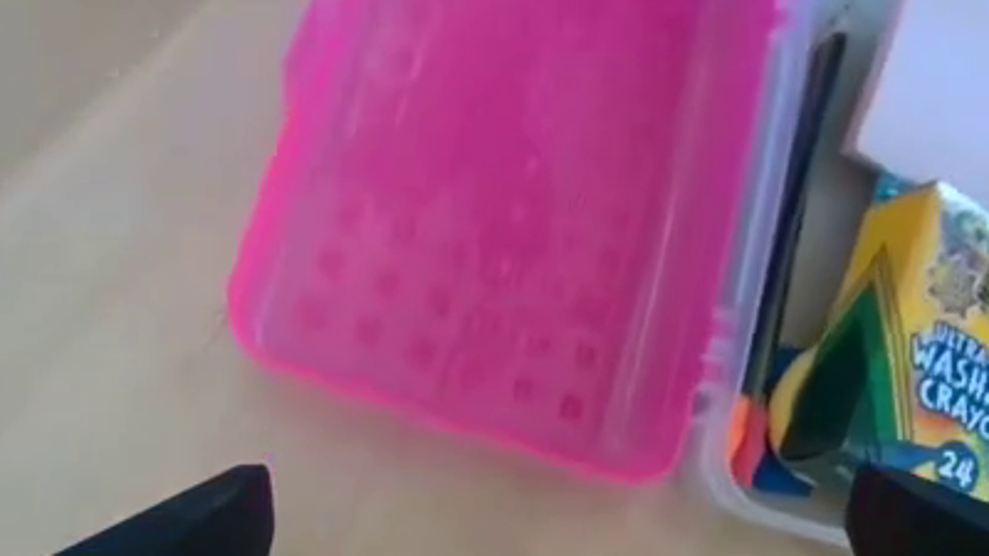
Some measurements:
[request] Does the green-and-yellow cardboard crayon box at column 928, row 389 sit on the left-hand side of the gripper in this picture? Yes or no?
[reply] No.
[request] Is the green-and-yellow cardboard crayon box at column 928, row 389 beyond where the jaws end up after a 23 cm advance along their pointing direction? Yes or no?
[reply] No.
